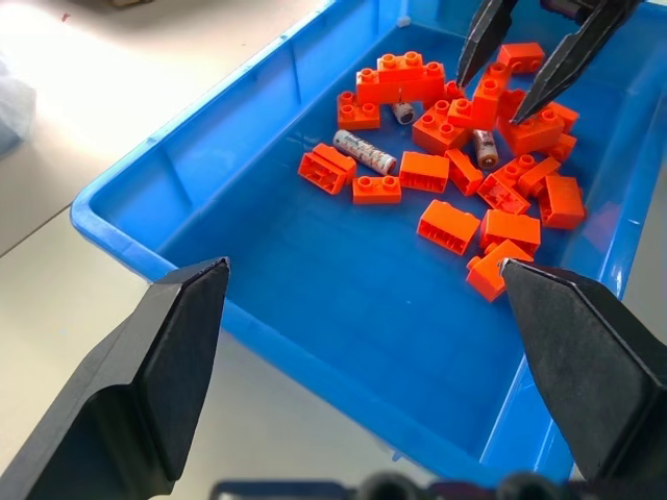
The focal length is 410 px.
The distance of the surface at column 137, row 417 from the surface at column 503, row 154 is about 0.270 meters.
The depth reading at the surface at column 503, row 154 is 0.272 meters.
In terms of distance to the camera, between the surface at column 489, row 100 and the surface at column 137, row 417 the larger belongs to the surface at column 489, row 100.
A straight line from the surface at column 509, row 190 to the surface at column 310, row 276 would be 0.126 meters long.
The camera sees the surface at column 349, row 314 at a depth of 0.215 meters.
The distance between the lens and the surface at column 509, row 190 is 0.239 meters.
